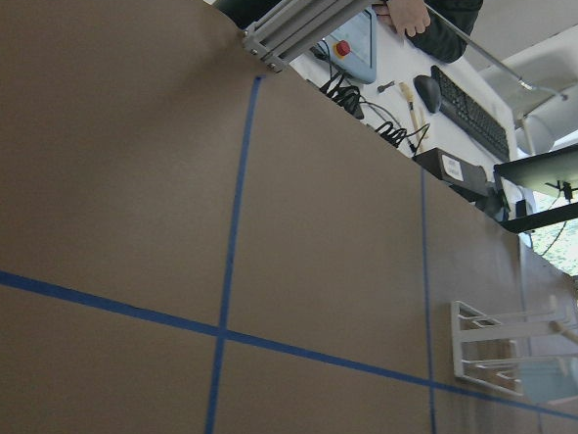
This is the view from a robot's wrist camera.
The camera sees the surface at 473,194 at a depth of 1114 millimetres.
In terms of distance to the camera, between the surface at 502,167 and the surface at 44,16 the larger belongs to the surface at 502,167.
Between the surface at 434,43 and the surface at 209,76, the one closer to the camera is the surface at 209,76.
Between the surface at 199,261 and the surface at 377,158, the more distant from the lens is the surface at 377,158.
Between the surface at 209,76 and the surface at 199,261, the distance is 231 millimetres.
